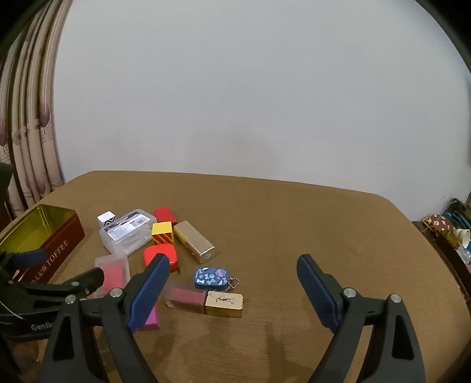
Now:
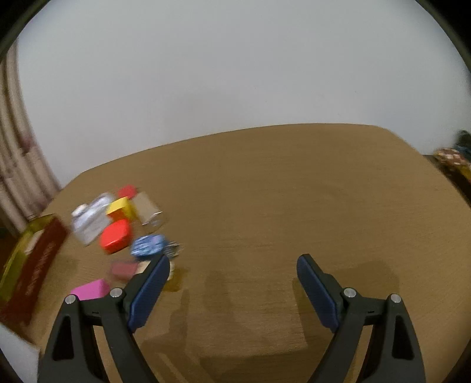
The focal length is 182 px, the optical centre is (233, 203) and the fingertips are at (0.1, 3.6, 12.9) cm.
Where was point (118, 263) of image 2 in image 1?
[175, 288]
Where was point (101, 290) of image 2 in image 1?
[156, 315]
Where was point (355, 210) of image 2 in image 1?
[369, 266]
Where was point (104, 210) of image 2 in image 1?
[144, 228]
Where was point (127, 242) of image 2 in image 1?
[176, 267]
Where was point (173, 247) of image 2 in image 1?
[230, 280]
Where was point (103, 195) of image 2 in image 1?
[136, 211]
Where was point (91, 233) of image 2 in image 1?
[126, 247]
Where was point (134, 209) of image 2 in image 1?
[178, 236]
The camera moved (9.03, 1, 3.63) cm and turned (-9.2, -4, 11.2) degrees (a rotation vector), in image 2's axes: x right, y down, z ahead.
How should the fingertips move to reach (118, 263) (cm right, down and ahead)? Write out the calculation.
Match in image 1: (175, 288)
Lens distortion: too large to triangulate
Depth ≈ 16.1 cm
Right of the camera ≈ -12.5 cm
Down from the camera ≈ 6.6 cm
From the fingertips = (right, down, depth) − fingertips = (-12.5, 6.6, 16.1) − (0.1, 3.6, 12.9) = (-12.6, 3.0, 3.2) cm
Between the fingers? no
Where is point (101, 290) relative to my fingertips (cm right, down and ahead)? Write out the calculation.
Match in image 1: (156, 315)
Lens distortion: too large to triangulate
Depth ≈ 13.9 cm
Right of the camera ≈ -14.1 cm
Down from the camera ≈ 9.2 cm
From the fingertips = (right, down, depth) − fingertips = (-14.1, 9.2, 13.9) − (0.1, 3.6, 12.9) = (-14.2, 5.6, 1.0) cm
Between the fingers? no
